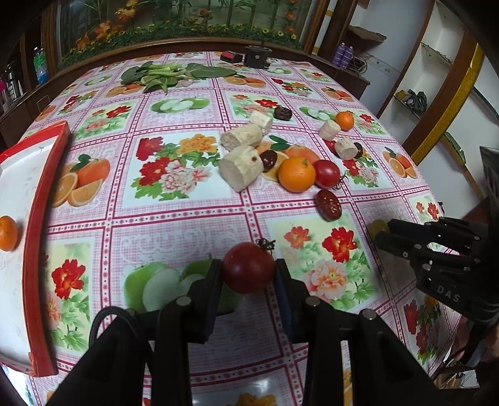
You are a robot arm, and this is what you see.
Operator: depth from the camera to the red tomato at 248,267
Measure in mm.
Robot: 103
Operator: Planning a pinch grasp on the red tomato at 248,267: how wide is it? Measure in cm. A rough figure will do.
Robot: 3
